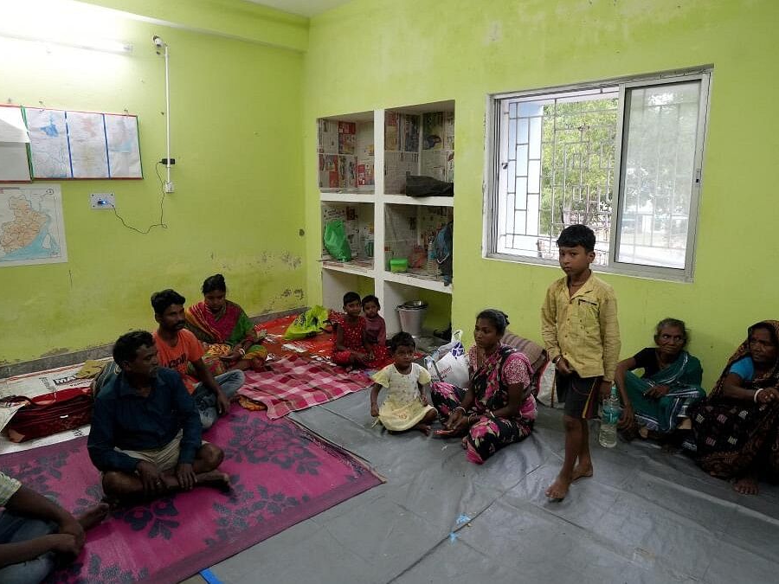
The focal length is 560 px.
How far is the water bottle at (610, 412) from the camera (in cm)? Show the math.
Endpoints: (613, 384), (607, 448)
Actual size ≈ 37.6 cm
Size in pixels = √((613 − 607)² + (448 − 384)²) = 64 px
Depth = focal length × actual size / size in pixels = 560 × 37.6 / 64 = 329.0 cm
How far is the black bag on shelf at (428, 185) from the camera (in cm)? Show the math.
Endpoints: (404, 186), (453, 187)
Actual size ≈ 41.8 cm
Size in pixels = √((453 − 404)² + (187 − 186)²) = 49 px
Depth = focal length × actual size / size in pixels = 560 × 41.8 / 49 = 477.7 cm
